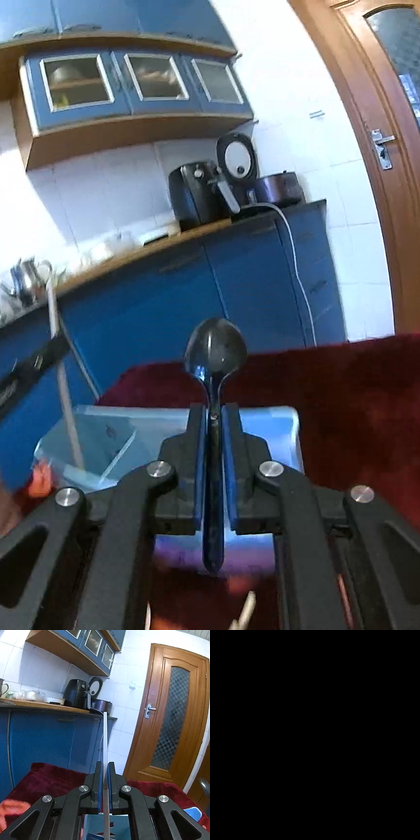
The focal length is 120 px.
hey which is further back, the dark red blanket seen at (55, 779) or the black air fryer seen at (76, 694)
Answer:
black air fryer
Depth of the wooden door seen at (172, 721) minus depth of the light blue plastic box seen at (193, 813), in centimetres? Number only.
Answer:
108.5
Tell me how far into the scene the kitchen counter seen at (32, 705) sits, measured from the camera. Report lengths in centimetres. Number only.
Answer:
43.8
